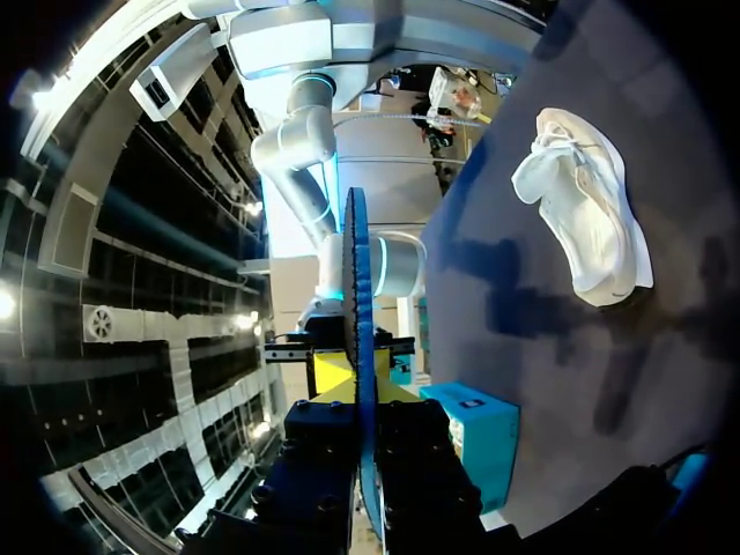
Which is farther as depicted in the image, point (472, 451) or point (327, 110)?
point (327, 110)

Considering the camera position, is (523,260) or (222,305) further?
(222,305)

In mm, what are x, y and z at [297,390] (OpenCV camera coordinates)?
(-732, 1120, 2318)

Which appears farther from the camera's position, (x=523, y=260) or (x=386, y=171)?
(x=386, y=171)

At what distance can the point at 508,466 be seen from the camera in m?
0.365

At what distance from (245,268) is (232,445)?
460.2 cm

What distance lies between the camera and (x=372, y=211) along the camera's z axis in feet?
7.752

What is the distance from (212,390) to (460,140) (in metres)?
6.208

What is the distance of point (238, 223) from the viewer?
208.07 inches

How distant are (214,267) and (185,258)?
35.43 inches

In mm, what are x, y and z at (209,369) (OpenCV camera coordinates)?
(-3422, 1867, 4267)

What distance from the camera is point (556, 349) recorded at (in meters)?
0.314

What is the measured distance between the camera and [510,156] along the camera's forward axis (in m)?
0.399

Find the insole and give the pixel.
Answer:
(360,348)

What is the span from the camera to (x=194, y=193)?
3.714 metres

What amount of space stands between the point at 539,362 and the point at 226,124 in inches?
242.21

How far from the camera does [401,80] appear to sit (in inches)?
72.26

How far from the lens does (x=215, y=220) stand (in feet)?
14.620
